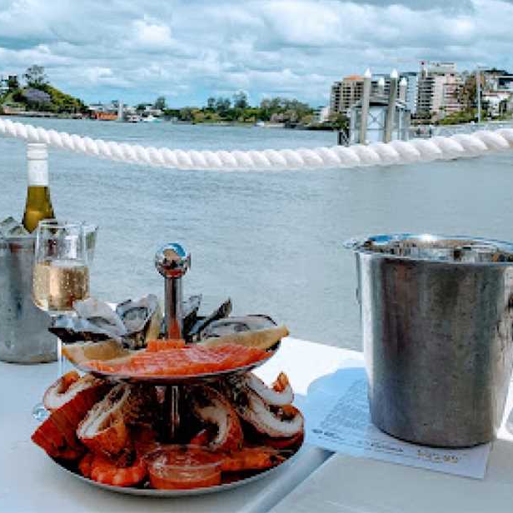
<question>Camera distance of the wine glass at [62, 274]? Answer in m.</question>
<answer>The camera is 1.380 metres from the wine glass at [62, 274].</answer>
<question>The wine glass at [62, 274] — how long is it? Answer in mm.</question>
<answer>It comes to about 236 millimetres.</answer>
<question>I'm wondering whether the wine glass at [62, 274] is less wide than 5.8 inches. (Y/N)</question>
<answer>Y</answer>
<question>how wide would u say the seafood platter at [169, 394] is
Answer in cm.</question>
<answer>25.5 centimetres wide.</answer>
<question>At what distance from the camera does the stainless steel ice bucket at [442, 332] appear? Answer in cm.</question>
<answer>Close to 122.5 centimetres.</answer>
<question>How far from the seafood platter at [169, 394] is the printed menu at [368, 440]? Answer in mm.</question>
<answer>Around 240 millimetres.</answer>
